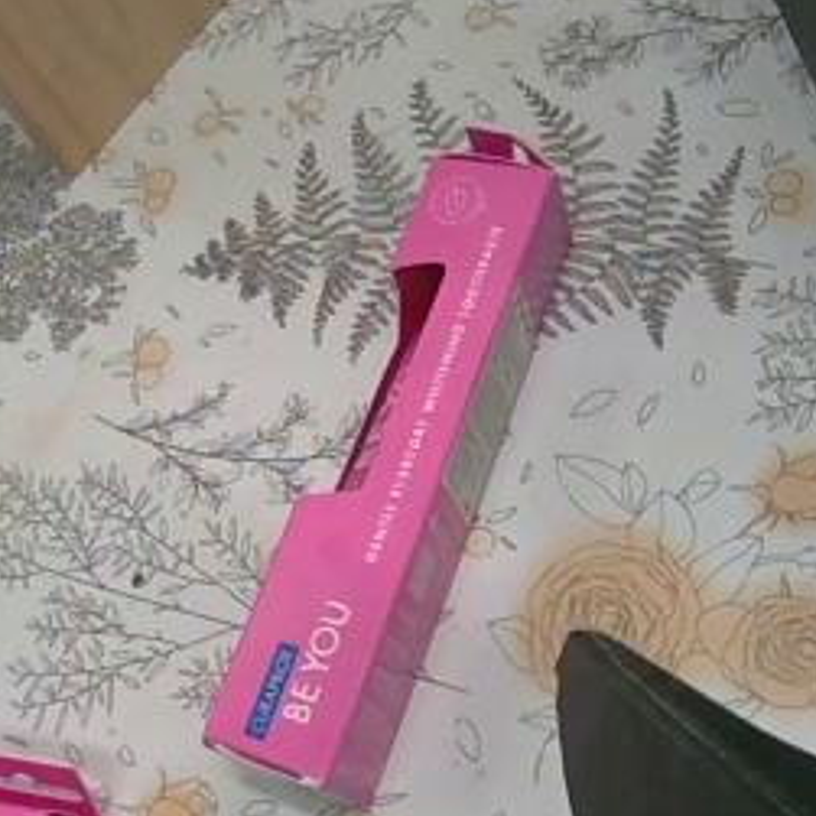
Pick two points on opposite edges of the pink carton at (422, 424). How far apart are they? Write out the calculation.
True size ~ 16.1 cm
Edge pixels: (284, 772), (533, 150)
Size in pixels = sqrt((533 - 284)**2 + (772 - 150)**2) = 670 px
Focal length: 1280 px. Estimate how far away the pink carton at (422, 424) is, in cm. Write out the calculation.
Distance from the camera = focal length * true size / size in pixels = 1280 * 16.1 / 670 = 30.8 cm
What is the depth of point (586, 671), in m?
0.137
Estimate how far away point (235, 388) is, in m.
0.362
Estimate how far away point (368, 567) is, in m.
0.289
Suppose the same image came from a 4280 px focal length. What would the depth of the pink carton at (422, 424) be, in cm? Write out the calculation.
Distance from the camera = focal length * true size / size in pixels = 4280 * 16.1 / 670 = 102.8 cm
